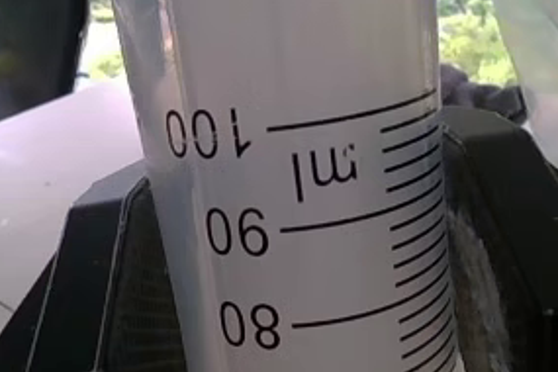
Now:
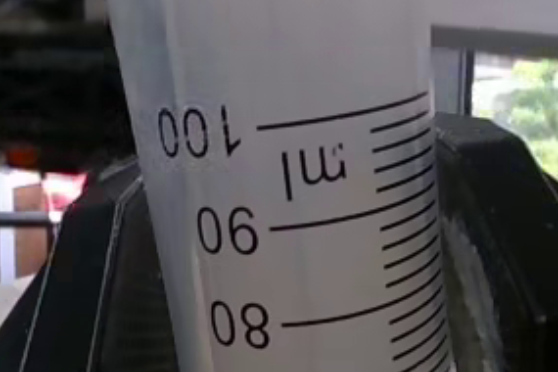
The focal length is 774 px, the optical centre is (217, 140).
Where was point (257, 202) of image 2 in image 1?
moved
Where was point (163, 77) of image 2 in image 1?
moved
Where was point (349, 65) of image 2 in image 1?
moved
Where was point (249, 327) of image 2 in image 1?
moved
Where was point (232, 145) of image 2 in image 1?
moved
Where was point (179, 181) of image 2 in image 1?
moved
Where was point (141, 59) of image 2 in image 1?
moved
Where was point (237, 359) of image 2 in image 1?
moved
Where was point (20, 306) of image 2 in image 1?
on the gripper
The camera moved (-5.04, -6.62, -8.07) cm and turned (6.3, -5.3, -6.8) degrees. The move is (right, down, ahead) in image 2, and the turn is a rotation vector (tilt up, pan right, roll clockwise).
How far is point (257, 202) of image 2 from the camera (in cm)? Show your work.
In image 1: it moved, so can't triangulate
Depth by eye: about 7.6 cm
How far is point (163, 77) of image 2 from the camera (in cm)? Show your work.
In image 1: it moved, so can't triangulate
Depth by eye: about 7.8 cm
